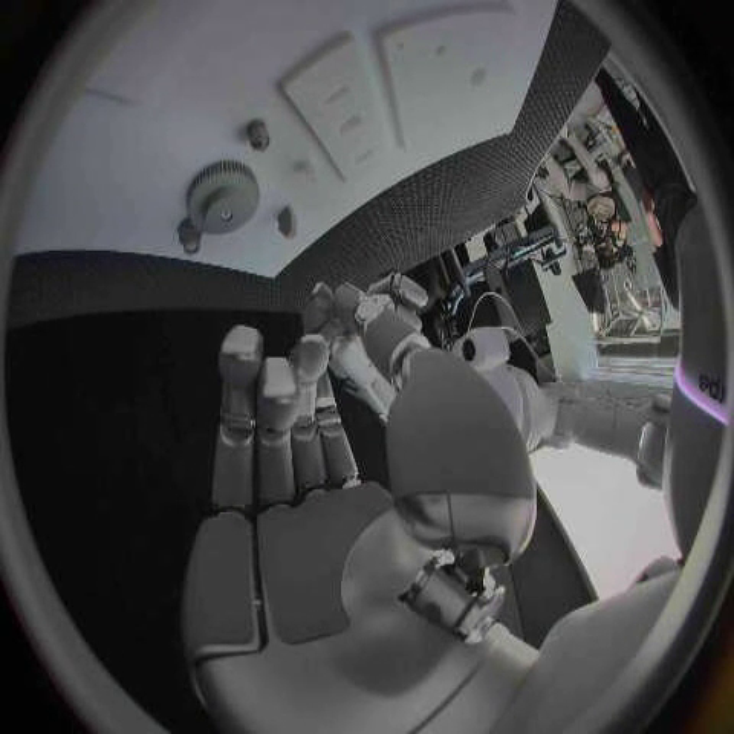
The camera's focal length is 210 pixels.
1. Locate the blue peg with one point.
no blue peg in this image
2. please estimate depth for the point at (479, 263)
Roughly is fine. Write numbers in words.
nine hundred eight millimetres
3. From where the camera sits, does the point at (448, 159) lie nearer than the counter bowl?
counter bowl not found
4. Point to a gear.
(224, 193)
5. Range to the point at (537, 283)? Roughly is fine. Write numbers in words.
eight hundred forty millimetres
